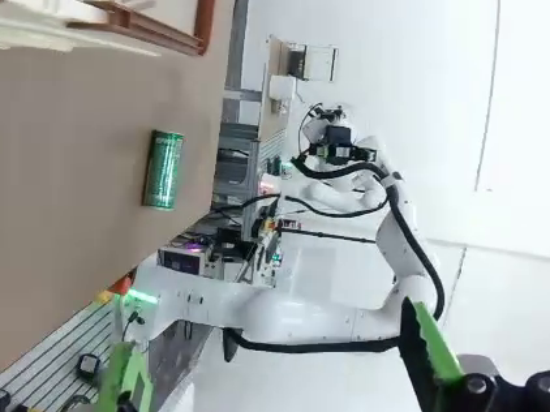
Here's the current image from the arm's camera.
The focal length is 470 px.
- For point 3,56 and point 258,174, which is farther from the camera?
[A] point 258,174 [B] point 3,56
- A
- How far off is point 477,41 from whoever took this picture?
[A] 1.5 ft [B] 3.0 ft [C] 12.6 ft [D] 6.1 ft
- C
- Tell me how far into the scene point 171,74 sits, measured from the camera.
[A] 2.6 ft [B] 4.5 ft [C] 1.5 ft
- A
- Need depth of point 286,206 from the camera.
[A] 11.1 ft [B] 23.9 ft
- A
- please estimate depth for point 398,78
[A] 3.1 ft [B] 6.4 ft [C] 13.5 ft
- C
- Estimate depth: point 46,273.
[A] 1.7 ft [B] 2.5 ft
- A
